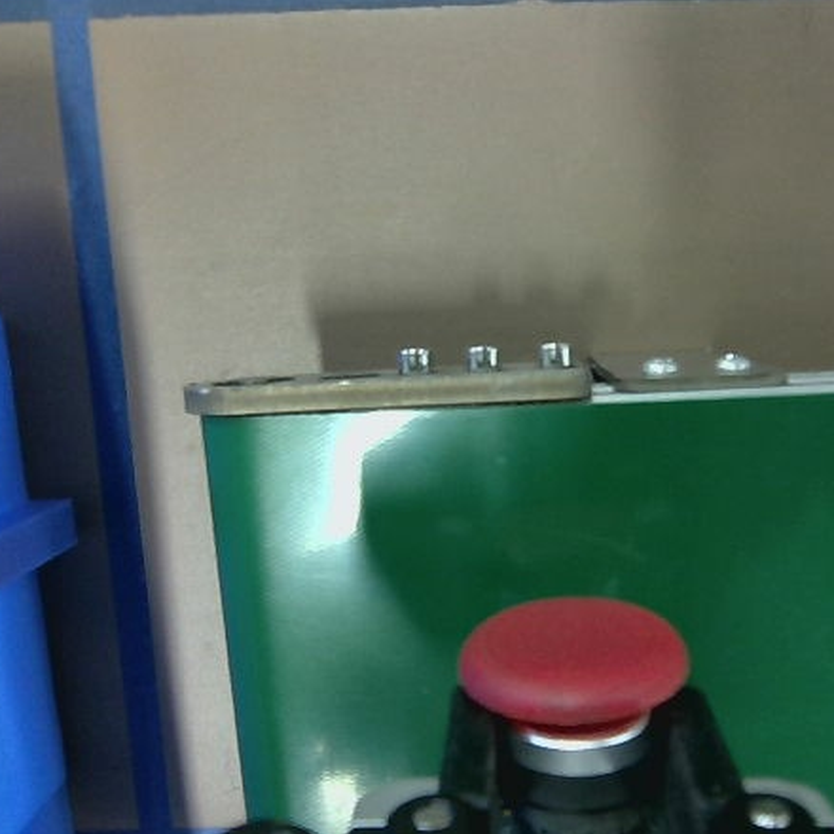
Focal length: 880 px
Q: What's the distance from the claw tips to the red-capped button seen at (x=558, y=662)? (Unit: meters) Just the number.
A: 0.032
